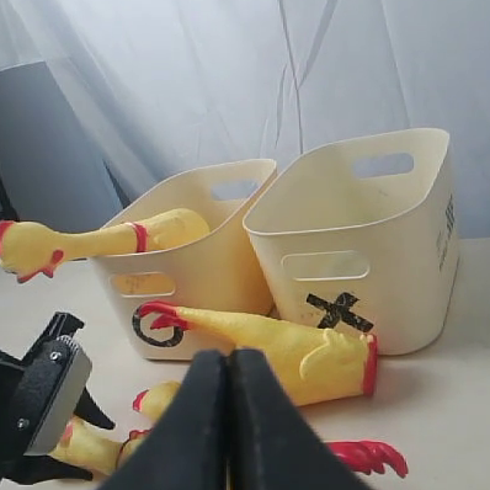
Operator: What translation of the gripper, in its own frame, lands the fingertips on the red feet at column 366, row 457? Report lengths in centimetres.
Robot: It's 8.2 cm to the right, 17.8 cm down and 19.0 cm forward.
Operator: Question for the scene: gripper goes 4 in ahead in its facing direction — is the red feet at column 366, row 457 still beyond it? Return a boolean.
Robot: True
